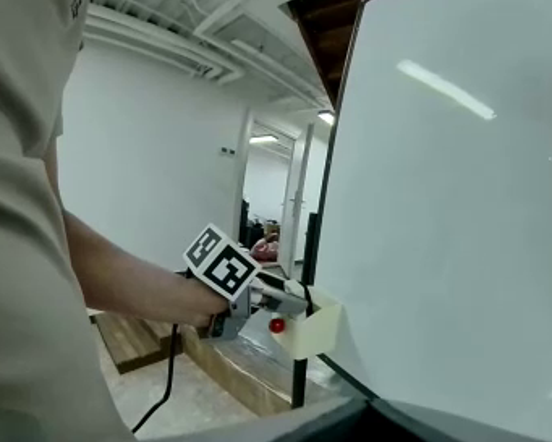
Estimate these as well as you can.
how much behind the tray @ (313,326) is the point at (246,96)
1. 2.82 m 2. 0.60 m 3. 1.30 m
1
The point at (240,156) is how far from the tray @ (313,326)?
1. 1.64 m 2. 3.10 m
2
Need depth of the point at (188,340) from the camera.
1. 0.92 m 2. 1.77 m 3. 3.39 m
2
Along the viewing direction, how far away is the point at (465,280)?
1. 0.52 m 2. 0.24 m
2
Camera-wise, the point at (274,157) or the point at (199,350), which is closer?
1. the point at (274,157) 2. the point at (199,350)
2
